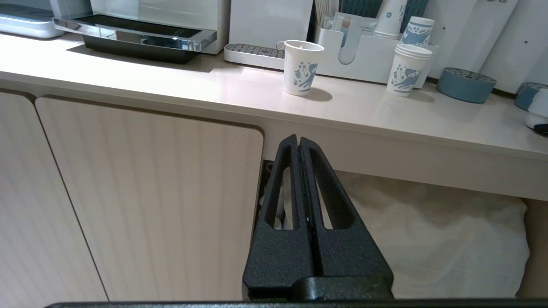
Query: So is the cabinet door seen at (150, 205) further from the camera than 460 mm, would you say? (yes/no)
It may not be in the frame, in which case answer 'N/A'.
Result: yes
Query: camera to pixel (330, 78) distance pls
Result: The distance between the lens and pixel (330, 78) is 663 mm.
Query: In the actual world, pixel (44, 238) is how far from pixel (454, 245)?
Result: In the real scene, pixel (44, 238) and pixel (454, 245) are separated by 1054 mm, point to point.
